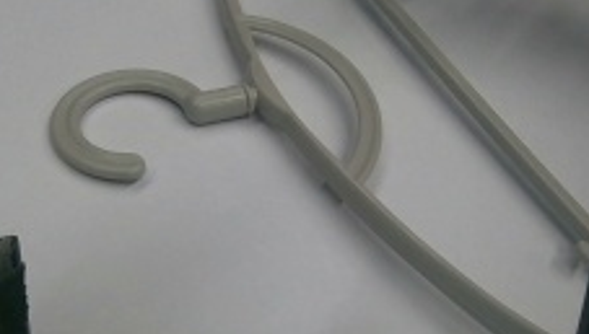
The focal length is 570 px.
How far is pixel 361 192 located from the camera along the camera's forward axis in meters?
0.23

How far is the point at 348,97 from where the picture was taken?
0.933 ft

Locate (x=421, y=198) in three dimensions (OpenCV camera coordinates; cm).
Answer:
(5.4, 1.4, 24.4)

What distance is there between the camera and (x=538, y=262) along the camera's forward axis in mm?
230

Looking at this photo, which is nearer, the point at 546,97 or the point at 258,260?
the point at 258,260

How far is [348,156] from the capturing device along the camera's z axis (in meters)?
0.26

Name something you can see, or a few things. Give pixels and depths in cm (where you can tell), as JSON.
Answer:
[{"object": "hanger", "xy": [325, 104]}, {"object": "hook", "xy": [68, 125], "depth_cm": 23.3}]

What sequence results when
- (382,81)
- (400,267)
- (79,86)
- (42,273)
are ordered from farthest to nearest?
(382,81) → (79,86) → (400,267) → (42,273)

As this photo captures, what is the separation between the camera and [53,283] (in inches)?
7.25

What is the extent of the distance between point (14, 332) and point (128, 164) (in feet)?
0.49

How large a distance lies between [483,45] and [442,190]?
0.13 m

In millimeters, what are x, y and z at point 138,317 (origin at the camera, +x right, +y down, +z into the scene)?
(-52, 50, 181)

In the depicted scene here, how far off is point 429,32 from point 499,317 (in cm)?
18.7

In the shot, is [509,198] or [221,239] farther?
[509,198]

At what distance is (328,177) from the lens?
238 mm

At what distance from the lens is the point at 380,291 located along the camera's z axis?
20.7 cm

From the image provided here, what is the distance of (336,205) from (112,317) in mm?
99

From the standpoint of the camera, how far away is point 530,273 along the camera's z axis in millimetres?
226
